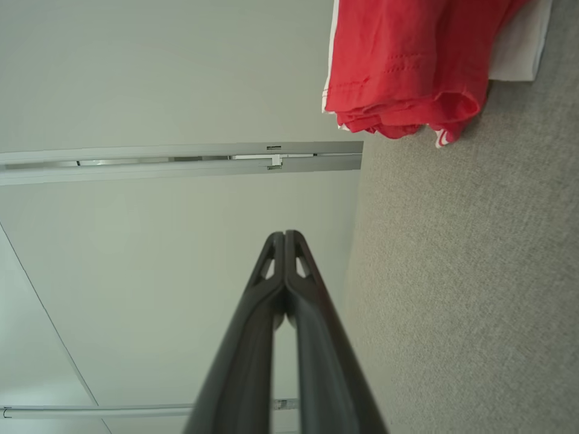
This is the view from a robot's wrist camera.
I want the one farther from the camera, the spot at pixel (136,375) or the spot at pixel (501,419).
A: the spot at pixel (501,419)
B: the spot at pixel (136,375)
B: the spot at pixel (136,375)
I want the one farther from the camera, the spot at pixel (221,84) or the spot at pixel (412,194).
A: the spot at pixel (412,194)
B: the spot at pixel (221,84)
B: the spot at pixel (221,84)
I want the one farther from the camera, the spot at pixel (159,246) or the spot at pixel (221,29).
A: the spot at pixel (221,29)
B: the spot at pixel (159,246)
B: the spot at pixel (159,246)
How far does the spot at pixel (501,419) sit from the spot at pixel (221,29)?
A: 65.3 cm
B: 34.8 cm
A: 65.3 cm
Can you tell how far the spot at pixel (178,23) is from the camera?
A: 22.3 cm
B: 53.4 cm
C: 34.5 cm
B: 53.4 cm
